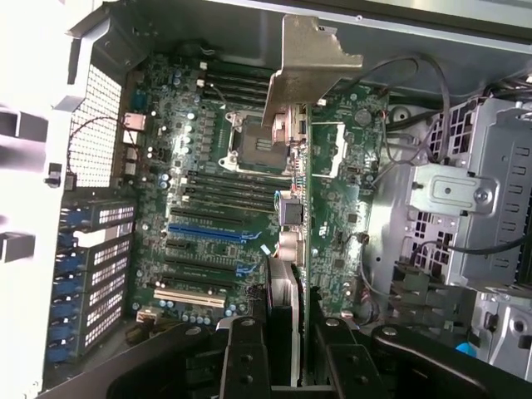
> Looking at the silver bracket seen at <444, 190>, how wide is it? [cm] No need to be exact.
I'd say 5 cm.
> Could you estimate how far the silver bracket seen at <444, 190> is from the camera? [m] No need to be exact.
Roughly 0.33 m.
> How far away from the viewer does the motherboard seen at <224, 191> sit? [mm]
It's roughly 401 mm from the lens.
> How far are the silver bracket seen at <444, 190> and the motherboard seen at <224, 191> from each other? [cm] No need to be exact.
~24 cm
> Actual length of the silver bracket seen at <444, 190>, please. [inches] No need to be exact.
Probably 3 in.
